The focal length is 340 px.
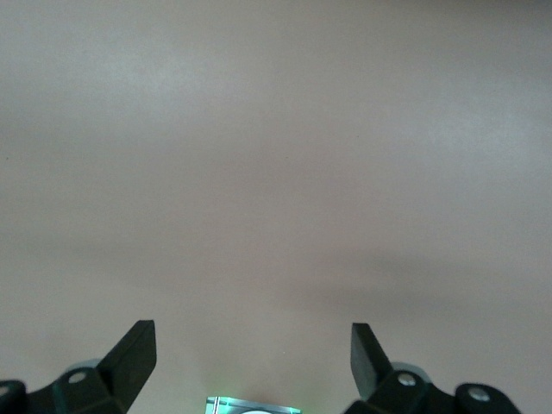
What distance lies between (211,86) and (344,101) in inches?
8.93

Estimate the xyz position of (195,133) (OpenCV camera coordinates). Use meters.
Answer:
(-0.143, -0.130, 0.578)

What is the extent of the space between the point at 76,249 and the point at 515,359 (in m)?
0.88

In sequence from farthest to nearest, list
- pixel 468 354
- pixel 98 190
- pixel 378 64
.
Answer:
pixel 468 354 > pixel 98 190 > pixel 378 64

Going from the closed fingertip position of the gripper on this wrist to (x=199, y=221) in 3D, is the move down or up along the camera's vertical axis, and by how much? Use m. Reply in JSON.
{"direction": "up", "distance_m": 0.036}

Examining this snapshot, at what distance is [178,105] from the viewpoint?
57.0cm

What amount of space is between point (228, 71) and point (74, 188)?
346mm

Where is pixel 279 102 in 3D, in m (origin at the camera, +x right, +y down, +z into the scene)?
(0.003, -0.181, 0.568)

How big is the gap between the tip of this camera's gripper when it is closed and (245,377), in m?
0.58

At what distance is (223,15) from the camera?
542 mm

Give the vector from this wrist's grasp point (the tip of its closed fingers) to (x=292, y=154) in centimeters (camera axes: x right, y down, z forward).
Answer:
(3.6, -15.3, 42.0)

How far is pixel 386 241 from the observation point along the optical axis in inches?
24.13

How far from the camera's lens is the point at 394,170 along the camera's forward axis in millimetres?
588

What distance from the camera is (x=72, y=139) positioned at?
58.0 centimetres

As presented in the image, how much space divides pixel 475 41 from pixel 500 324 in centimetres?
52.2

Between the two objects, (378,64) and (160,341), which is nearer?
(378,64)

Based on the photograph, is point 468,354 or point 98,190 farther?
point 468,354

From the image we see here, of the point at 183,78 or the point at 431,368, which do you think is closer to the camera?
the point at 183,78

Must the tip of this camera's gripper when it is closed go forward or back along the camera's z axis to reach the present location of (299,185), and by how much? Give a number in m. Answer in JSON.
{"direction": "forward", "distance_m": 0.430}

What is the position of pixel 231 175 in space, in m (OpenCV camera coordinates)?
(-0.082, -0.058, 0.592)

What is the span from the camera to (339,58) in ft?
1.82

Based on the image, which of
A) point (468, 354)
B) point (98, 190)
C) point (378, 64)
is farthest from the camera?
point (468, 354)

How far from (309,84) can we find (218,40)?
16.6cm

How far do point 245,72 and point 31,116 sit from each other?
0.38m

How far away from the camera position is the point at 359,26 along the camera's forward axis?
0.54 meters

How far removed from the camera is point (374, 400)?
0.317 feet

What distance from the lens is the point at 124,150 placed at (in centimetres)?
58.3
